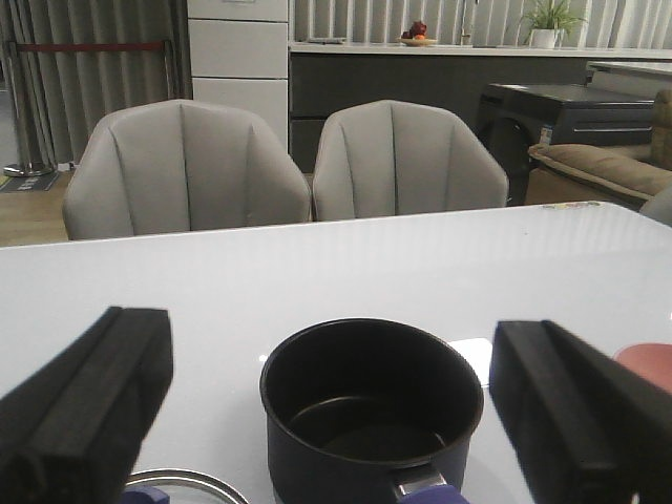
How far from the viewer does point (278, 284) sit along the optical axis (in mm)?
724

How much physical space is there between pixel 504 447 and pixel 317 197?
74.7cm

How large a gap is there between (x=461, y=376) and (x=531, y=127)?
1.900 m

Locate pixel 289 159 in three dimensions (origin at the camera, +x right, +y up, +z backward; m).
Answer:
(-0.106, 0.155, -1.146)

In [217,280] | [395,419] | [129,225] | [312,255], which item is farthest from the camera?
[129,225]

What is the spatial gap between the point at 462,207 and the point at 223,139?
59.2 centimetres

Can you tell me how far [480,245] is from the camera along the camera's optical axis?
874 millimetres

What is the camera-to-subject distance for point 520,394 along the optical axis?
0.301 feet

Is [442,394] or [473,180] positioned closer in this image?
[442,394]

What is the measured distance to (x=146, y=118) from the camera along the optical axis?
3.640 ft

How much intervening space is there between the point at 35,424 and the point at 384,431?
42.6 cm

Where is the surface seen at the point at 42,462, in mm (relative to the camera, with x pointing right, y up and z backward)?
(-39, -31, -68)

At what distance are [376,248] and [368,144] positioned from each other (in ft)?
1.535

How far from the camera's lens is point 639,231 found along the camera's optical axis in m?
0.955

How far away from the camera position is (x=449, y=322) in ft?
2.116

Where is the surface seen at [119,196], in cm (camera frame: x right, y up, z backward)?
(-44.4, 6.5, -105.7)

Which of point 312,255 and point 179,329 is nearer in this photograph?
point 179,329

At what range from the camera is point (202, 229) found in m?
1.176

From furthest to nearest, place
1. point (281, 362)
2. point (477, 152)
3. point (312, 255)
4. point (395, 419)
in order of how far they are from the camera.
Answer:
point (477, 152), point (312, 255), point (395, 419), point (281, 362)

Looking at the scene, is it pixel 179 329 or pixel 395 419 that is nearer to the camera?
pixel 395 419

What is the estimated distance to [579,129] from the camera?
1.997 m

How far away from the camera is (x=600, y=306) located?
27.47 inches

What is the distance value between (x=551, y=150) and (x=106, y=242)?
1.628m
